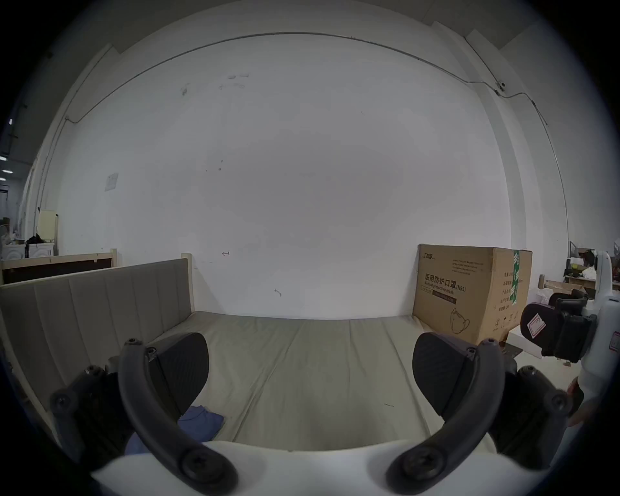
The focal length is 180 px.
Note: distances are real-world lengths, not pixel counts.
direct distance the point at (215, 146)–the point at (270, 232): 745 millimeters
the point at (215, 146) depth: 1033 millimeters
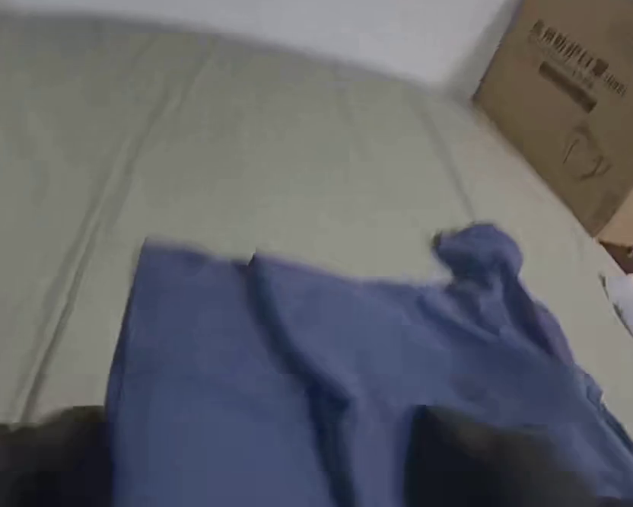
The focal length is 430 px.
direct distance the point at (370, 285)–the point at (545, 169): 752 millimeters
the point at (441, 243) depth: 561 millimeters
